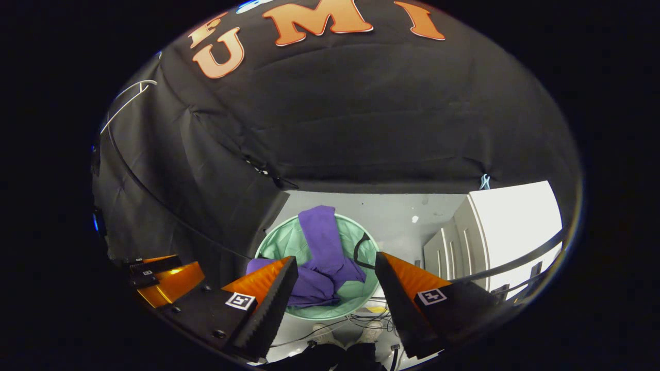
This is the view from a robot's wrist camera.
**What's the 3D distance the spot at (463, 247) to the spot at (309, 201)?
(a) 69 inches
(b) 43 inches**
(b)

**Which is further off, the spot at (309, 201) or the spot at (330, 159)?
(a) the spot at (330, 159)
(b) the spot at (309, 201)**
(b)

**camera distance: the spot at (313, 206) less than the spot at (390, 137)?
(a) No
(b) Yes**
(a)

